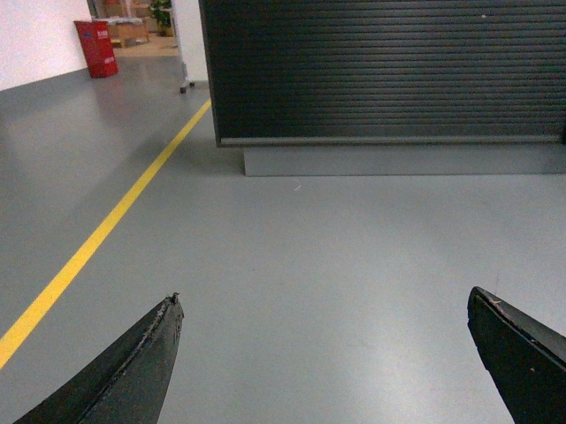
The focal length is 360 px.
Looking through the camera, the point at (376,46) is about 1.17 metres away.
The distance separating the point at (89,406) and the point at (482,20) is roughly 1.42 metres.
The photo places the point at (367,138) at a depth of 1.33 metres.
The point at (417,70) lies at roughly 1.21 metres from the camera.
